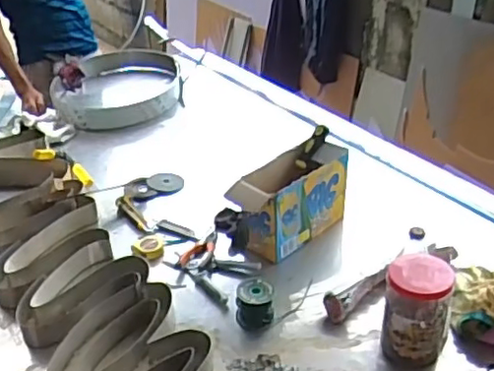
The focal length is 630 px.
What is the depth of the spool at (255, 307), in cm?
117.1
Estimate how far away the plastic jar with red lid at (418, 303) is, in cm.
105.7
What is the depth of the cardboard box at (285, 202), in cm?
134.6
